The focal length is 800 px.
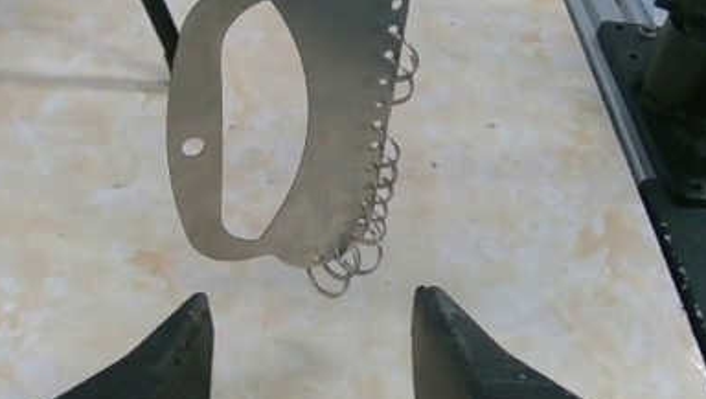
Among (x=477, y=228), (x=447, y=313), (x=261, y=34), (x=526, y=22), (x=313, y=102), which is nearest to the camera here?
(x=447, y=313)

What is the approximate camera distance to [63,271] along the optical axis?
378 mm

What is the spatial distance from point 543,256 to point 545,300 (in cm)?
3.1

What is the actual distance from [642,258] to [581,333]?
75 millimetres

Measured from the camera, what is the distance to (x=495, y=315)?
40.0 cm

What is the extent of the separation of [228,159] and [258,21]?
15.2 cm

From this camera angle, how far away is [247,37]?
554 mm

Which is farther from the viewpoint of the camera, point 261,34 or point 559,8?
point 559,8

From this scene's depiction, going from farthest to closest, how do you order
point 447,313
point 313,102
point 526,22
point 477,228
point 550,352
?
point 526,22, point 477,228, point 550,352, point 313,102, point 447,313

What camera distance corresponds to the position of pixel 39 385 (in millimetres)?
332

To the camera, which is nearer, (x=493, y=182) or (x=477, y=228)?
(x=477, y=228)

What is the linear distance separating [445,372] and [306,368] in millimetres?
262

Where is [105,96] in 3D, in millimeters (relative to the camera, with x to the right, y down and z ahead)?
(-152, -63, 482)

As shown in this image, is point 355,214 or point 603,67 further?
point 603,67

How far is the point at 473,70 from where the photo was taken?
562mm

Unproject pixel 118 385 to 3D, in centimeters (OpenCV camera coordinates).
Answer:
(-2.8, 2.2, 9.5)

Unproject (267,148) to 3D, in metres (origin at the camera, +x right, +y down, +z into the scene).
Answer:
(-0.051, -0.030, 0.468)

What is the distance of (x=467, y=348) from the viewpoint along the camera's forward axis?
0.376 feet

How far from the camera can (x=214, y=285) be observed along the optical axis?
38.6 cm

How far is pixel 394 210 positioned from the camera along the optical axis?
44.4 cm

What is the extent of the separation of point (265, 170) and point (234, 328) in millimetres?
114

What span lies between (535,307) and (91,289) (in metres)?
0.220

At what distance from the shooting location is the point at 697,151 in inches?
19.86
